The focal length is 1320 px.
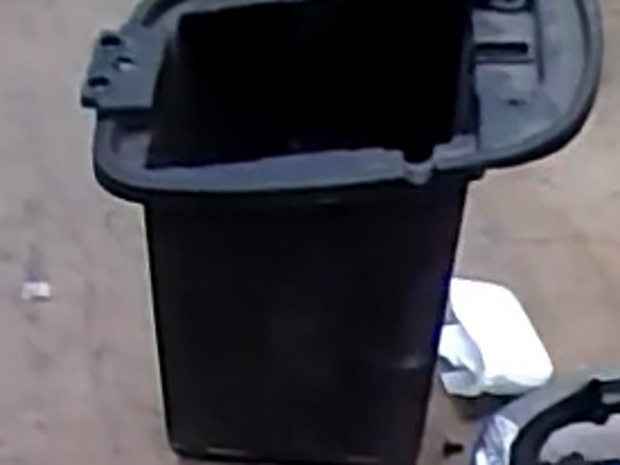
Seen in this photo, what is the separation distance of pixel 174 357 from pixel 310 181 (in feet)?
0.650

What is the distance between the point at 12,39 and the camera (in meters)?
1.230

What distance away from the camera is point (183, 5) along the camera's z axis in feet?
2.769

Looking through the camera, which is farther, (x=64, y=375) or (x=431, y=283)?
(x=64, y=375)

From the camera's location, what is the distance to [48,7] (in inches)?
49.58

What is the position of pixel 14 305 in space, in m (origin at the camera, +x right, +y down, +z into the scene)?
(-0.228, 0.058, 1.047)

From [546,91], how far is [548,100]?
0.039ft

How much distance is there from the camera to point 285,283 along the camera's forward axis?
0.783m

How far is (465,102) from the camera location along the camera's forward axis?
77.0 centimetres

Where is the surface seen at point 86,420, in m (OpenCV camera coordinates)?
(-0.164, 0.139, 0.981)

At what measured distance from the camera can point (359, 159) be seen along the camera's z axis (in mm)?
716

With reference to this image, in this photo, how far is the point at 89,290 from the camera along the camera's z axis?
1054mm

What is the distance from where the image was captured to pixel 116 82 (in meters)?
0.793

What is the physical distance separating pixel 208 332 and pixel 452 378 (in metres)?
0.237

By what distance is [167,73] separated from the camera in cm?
85.3

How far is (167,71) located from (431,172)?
0.230m

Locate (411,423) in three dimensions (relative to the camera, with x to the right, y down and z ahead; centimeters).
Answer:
(6.9, 13.0, 89.4)

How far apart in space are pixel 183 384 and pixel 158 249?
133 millimetres

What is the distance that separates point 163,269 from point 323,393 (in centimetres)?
14.7
